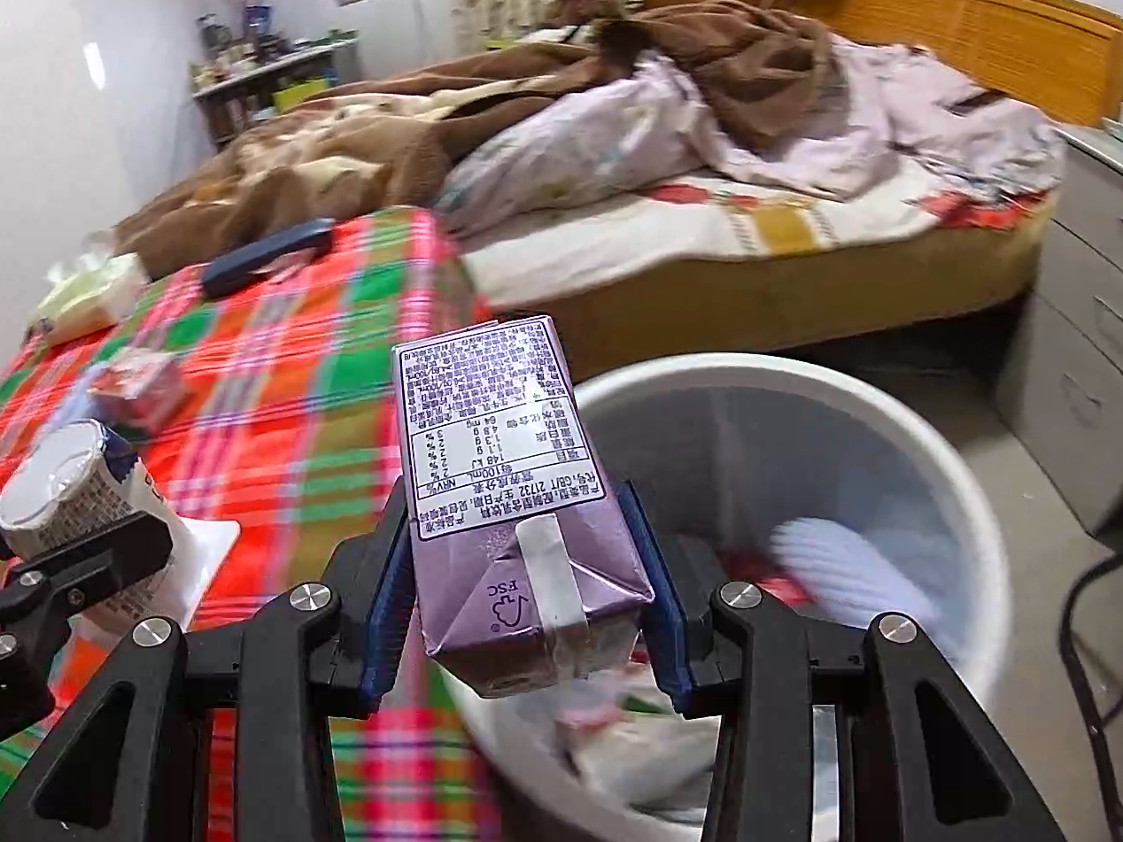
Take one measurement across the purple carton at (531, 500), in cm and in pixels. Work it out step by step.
Physical span ≈ 3.3 cm
Edge pixels: (411, 530), (607, 482)
Apparent span = √((607 − 411)² + (530 − 482)²) = 202 px
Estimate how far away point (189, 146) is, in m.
1.96
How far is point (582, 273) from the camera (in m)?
0.64
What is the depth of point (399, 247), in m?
0.47
